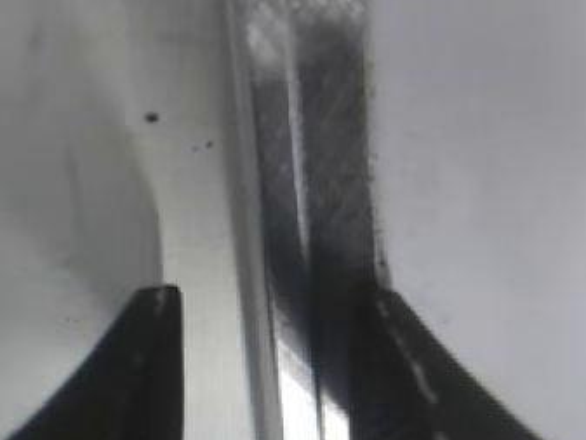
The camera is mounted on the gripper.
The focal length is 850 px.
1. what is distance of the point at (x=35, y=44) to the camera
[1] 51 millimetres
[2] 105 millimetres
2
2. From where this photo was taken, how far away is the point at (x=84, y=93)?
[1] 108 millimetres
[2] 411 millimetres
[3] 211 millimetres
1
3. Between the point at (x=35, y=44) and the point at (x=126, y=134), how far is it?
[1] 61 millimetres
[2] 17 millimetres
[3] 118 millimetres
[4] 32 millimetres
2
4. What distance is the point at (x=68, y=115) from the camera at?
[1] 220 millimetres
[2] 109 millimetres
2
